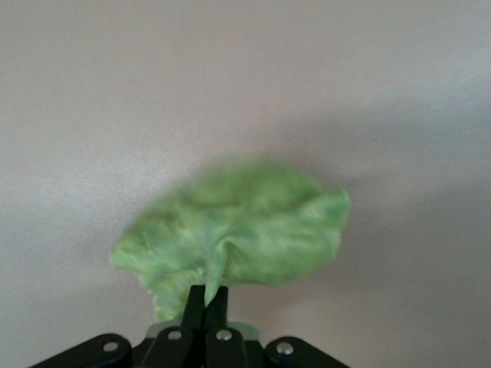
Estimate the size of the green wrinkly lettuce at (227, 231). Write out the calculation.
Real size ≈ 11.7 cm
Opposite edges: (118, 267), (345, 193)
Size in pixels = sqrt((345 - 118)^2 + (267 - 193)^2) = 239 px
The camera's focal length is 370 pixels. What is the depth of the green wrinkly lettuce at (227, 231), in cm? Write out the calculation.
Depth = focal length * real size / size in pixels = 370 * 11.7 / 239 = 18.1 cm
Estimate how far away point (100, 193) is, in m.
0.21
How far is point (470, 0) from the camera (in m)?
0.20
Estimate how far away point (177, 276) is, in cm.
17.1
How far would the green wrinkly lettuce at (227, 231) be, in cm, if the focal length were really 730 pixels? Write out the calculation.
Depth = focal length * real size / size in pixels = 730 * 11.7 / 239 = 35.7 cm
